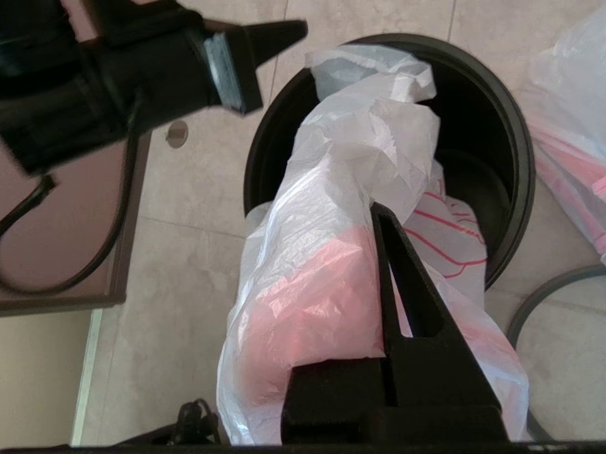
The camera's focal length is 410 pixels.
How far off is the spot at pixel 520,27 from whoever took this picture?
509 millimetres
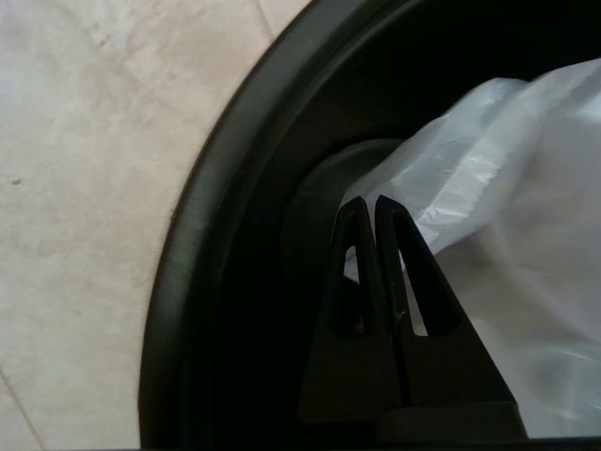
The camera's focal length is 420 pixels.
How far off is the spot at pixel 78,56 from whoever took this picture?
337 millimetres
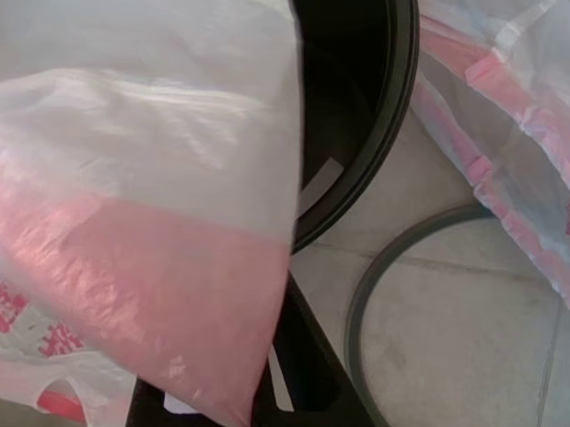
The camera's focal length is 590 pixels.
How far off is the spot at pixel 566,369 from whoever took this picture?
527 millimetres
